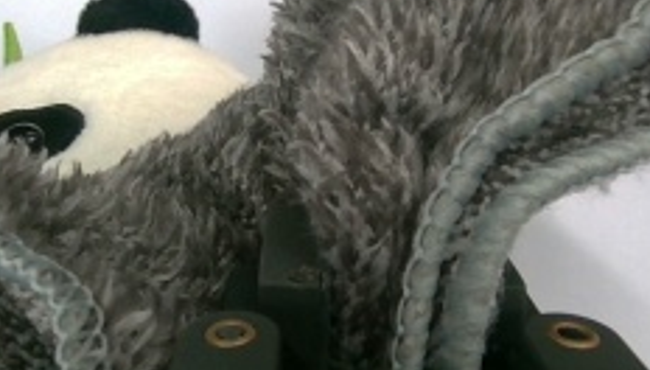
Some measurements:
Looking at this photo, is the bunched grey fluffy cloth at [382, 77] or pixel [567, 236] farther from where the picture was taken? pixel [567, 236]
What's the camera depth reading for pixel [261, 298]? 80 millimeters
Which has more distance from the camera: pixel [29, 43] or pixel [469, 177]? pixel [29, 43]
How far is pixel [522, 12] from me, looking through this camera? 87 millimeters
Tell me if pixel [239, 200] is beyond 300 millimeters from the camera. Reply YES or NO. NO
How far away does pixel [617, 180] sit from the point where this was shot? 195 millimeters
